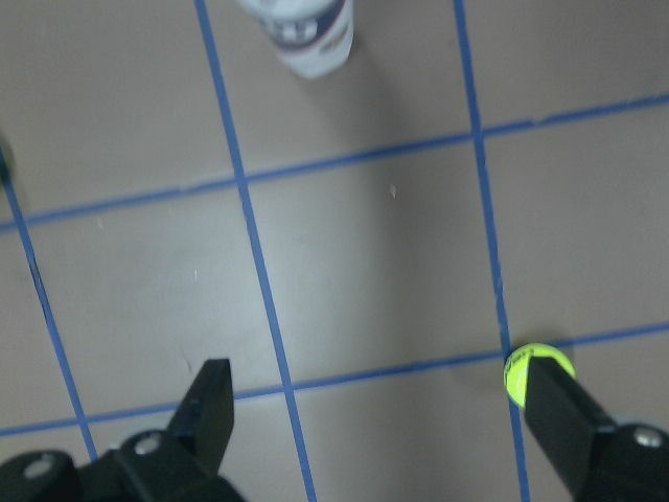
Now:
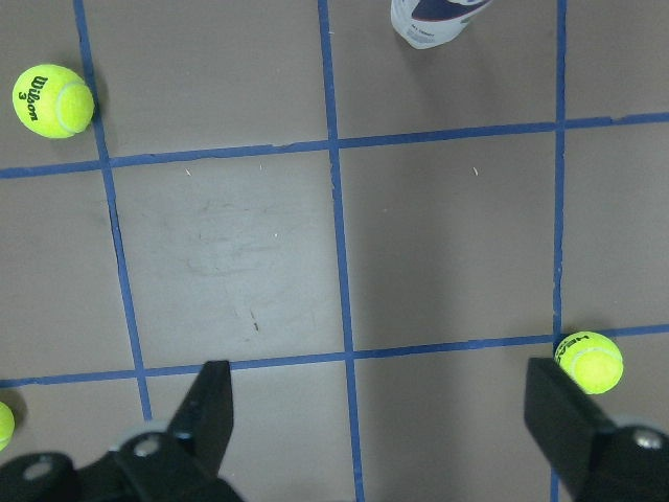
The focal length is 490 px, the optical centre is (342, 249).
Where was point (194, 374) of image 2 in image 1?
[135, 419]
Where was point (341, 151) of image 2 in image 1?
[249, 184]
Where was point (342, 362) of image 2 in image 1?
[281, 394]
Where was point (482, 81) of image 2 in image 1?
[387, 97]
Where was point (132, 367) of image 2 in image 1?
[72, 415]
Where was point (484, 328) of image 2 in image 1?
[423, 351]
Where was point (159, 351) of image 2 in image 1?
[97, 398]
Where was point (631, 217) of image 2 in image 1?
[567, 222]
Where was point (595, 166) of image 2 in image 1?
[520, 173]
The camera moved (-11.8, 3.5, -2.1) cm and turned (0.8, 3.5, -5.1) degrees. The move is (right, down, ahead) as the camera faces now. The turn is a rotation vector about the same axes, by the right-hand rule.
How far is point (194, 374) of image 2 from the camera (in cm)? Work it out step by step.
Same point in image 1: (135, 419)
Lens distortion: small
With the camera's turn undone = (135, 419) rotated by (-0.8, -3.5, 5.1) degrees = (82, 411)
Disparity in x = 82 - 194 = -112 px
Pixels from centre = 82 - 342 = -260 px
Depth = (focal length * move right - pixels from centre * move ahead) / disparity = (490 * (-11.8) - (-260) * (-2.1)) / (-112) = (-5782 - 546) / (-112) = -6328 / (-112) = 56.5 cm
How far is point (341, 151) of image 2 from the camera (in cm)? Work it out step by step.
Same point in image 1: (249, 184)
Lens distortion: small
With the camera's turn undone = (249, 184) rotated by (-0.8, -3.5, 5.1) degrees = (224, 181)
Disparity in x = 224 - 341 = -117 px
Pixels from centre = 224 - 342 = -118 px
Depth = (focal length * move right - pixels from centre * move ahead) / disparity = (490 * (-11.8) - (-118) * (-2.1)) / (-117) = (-5782 - 247.8) / (-117) = -6029.8 / (-117) = 51.5 cm
